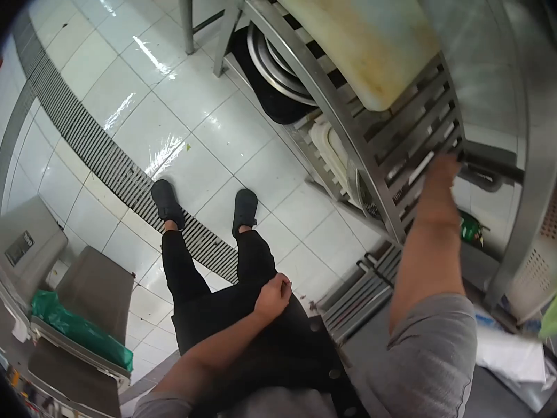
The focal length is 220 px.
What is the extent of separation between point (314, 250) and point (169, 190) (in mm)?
987

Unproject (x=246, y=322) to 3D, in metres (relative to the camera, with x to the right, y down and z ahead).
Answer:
(-0.081, 0.273, 0.461)

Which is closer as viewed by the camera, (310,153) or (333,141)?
(333,141)

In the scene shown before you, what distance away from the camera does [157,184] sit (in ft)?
3.075

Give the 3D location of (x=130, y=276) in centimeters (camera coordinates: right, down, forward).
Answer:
(-88.7, 39.9, 100.6)

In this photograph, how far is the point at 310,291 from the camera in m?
1.613

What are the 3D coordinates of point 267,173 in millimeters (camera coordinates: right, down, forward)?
(-57, -186, 1118)

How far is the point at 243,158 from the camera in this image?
3.440 ft

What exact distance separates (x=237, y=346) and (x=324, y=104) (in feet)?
1.695

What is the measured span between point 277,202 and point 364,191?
61.5cm

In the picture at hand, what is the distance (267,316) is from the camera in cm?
49.1

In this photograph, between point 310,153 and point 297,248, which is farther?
point 297,248

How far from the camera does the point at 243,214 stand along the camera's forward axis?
3.725 ft

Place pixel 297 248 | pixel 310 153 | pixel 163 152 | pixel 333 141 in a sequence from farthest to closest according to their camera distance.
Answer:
pixel 297 248, pixel 163 152, pixel 310 153, pixel 333 141

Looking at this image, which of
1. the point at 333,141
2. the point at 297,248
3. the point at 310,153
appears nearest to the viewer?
the point at 333,141

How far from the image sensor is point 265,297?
52.7 cm

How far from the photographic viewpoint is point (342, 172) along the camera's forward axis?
651 millimetres

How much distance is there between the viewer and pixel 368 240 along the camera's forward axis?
1624 mm

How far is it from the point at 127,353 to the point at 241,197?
96.2 centimetres

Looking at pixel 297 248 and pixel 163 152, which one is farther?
pixel 297 248

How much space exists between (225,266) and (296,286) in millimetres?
572

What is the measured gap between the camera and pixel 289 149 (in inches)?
43.43

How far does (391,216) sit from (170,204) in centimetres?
96.7
